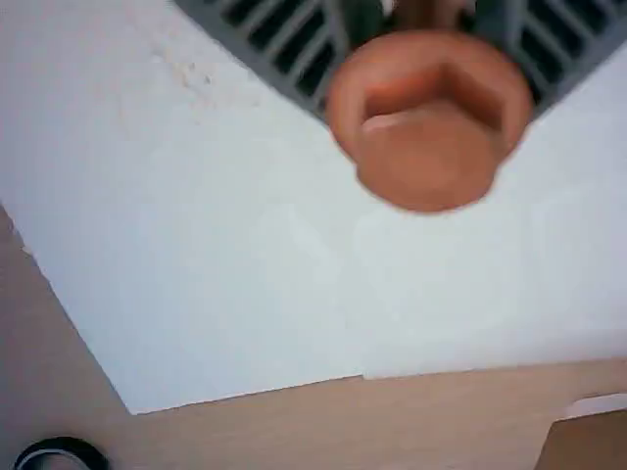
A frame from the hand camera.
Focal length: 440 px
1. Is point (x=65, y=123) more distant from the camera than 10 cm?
Yes.
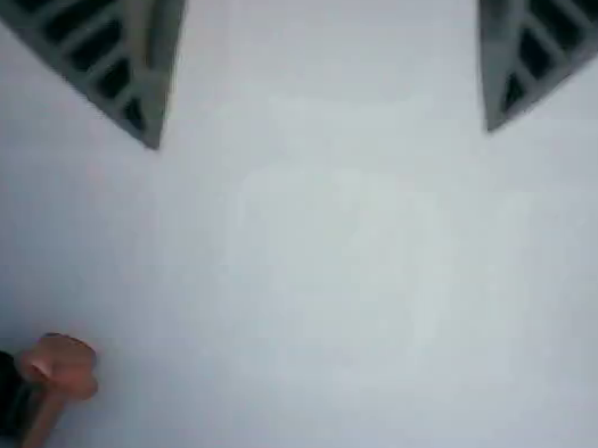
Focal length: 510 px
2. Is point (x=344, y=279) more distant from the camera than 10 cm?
Yes.
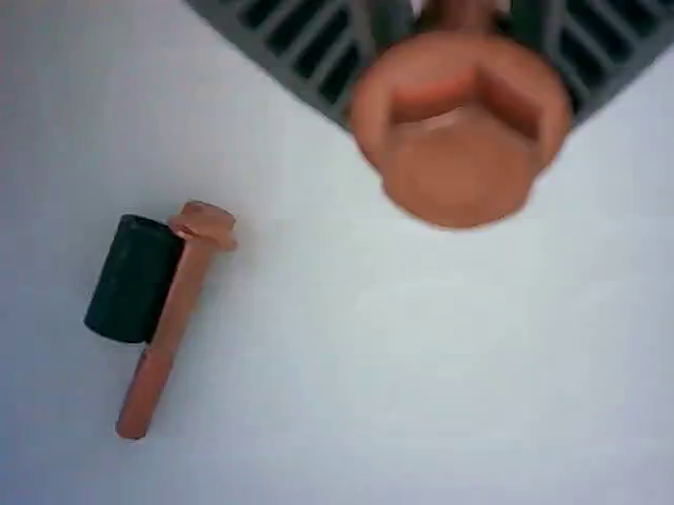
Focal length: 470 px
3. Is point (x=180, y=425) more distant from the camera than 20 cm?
Yes.
